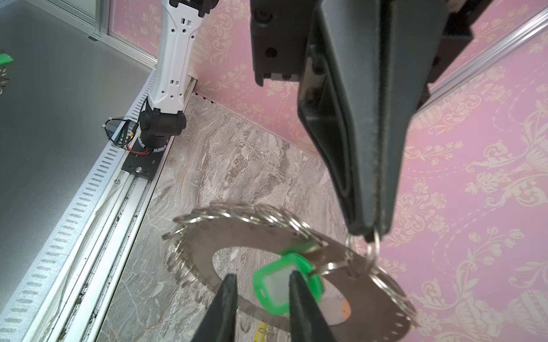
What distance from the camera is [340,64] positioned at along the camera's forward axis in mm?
75

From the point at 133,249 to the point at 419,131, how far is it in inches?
37.17

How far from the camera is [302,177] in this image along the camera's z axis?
2.826 feet

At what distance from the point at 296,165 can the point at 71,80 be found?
28.25 inches

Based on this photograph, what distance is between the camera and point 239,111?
0.87 metres

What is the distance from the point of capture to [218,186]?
61.6cm

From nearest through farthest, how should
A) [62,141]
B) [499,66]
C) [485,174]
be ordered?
[62,141] → [485,174] → [499,66]

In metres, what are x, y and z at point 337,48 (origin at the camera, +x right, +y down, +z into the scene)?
(0.022, -0.040, 0.076)

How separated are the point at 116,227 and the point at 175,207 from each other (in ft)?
0.40

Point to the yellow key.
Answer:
(261, 338)

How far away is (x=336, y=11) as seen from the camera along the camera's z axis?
2.99 inches

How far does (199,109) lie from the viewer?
2.315 ft

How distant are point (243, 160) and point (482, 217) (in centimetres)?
66.9

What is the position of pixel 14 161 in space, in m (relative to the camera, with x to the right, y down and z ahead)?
(-0.480, -0.017, 0.376)

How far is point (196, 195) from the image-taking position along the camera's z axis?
56.4cm

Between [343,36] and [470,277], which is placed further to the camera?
[470,277]

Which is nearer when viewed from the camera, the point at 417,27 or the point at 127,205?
the point at 417,27

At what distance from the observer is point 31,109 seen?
0.42m
